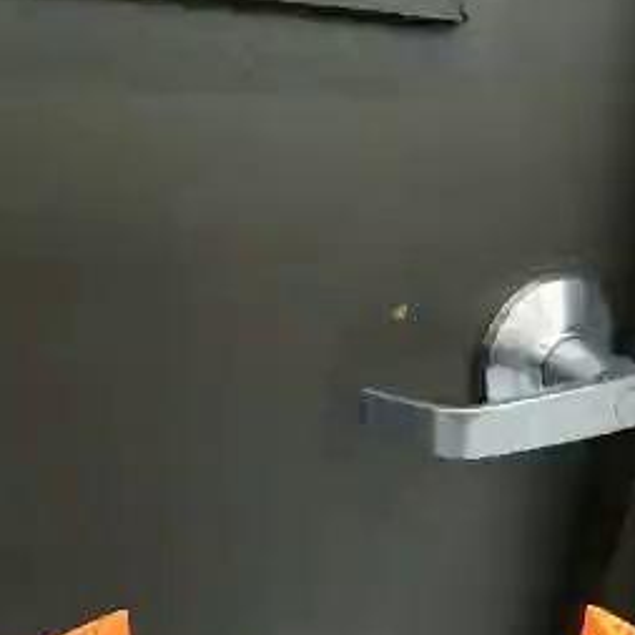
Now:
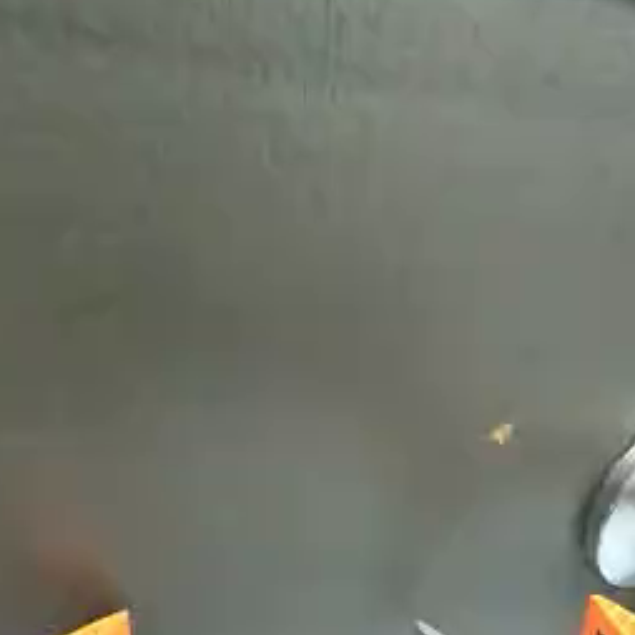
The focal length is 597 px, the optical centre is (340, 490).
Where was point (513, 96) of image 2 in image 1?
[361, 91]
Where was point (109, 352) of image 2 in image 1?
[149, 263]
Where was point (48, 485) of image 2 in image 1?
[118, 357]
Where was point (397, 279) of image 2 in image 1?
[313, 206]
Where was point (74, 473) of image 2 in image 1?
[133, 347]
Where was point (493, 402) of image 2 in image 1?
[390, 287]
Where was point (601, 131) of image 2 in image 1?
[418, 106]
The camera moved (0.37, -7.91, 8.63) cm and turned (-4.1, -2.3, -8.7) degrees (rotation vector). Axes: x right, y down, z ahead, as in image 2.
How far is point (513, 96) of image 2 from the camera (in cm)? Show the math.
In image 1: (361, 91)
Lens distortion: small
Without the rotation = (361, 91) rotated by (4.1, 2.3, 8.7) degrees = (454, 34)
Shift in y = 34 - 96 = -62 px
Pixels from centre = 34 - 490 = -456 px
Depth = (focal length * move down - pixels from centre * move ahead) / shift = (597 * (-7.91) - (-456) * 8.63) / (-62) = (-4722.27 - (-3935.28)) / (-62) = -786.99 / (-62) = 12.7 cm
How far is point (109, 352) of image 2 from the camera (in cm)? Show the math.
In image 1: (149, 263)
Lens distortion: small
Without the rotation = (149, 263) rotated by (4.1, 2.3, 8.7) degrees = (210, 190)
Shift in y = 190 - 352 = -162 px
Pixels from centre = 190 - 490 = -300 px
Depth = (focal length * move down - pixels from centre * move ahead) / shift = (597 * (-7.91) - (-300) * 8.63) / (-162) = (-4722.27 - (-2589)) / (-162) = -2133.27 / (-162) = 13.2 cm
